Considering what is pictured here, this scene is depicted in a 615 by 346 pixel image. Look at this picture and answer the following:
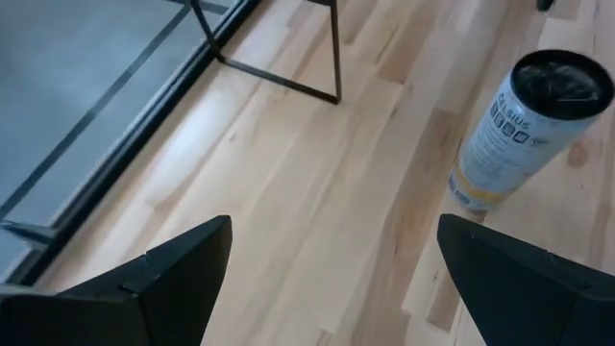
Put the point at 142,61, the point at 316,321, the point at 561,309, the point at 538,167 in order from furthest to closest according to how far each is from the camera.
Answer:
the point at 142,61, the point at 316,321, the point at 538,167, the point at 561,309

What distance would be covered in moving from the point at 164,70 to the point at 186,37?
26.5cm

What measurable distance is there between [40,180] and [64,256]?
1553 mm

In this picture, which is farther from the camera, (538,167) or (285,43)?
(285,43)

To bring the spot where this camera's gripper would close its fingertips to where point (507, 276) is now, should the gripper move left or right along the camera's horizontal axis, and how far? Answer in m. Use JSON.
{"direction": "right", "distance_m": 0.038}

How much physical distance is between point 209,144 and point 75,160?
1541 millimetres

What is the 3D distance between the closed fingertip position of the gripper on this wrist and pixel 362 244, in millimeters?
216

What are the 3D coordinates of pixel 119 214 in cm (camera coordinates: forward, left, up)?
(37.1, 22.8, -4.7)

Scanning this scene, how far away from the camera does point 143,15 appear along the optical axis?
78.32 inches

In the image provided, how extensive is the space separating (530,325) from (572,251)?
0.958ft

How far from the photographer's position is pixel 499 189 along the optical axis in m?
0.262

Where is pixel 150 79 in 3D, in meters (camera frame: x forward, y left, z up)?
(1.715, 0.882, 0.535)

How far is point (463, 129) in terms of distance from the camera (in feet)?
1.168

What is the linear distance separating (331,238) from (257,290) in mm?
90

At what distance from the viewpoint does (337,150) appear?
0.367 m

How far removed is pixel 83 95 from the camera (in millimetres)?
1735

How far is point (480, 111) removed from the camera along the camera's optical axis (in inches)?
14.31

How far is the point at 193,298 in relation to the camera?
7.9 centimetres

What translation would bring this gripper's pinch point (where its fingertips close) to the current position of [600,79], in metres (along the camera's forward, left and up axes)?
(0.074, -0.163, 0.076)

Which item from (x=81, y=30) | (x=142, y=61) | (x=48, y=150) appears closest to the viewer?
(x=48, y=150)

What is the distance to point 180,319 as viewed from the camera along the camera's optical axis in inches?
2.86

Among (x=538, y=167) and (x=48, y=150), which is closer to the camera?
(x=538, y=167)

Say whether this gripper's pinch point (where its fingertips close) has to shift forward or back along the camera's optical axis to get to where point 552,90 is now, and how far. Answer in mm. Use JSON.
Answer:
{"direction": "forward", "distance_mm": 76}

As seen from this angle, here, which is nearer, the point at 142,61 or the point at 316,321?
the point at 316,321

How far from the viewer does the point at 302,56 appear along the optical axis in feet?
1.457

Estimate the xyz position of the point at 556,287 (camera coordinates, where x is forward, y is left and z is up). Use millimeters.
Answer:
(61, -49, -22)

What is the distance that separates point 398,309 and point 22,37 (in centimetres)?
286.6
